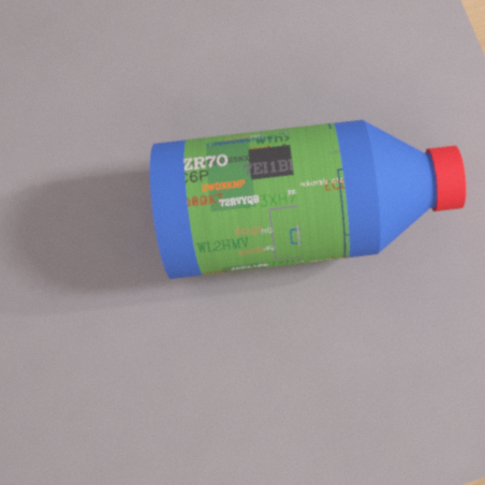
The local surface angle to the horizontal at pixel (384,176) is 35°.
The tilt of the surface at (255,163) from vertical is 77°.
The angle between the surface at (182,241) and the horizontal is 43°.
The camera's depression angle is 76°.
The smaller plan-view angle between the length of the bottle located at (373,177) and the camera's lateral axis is 6°.
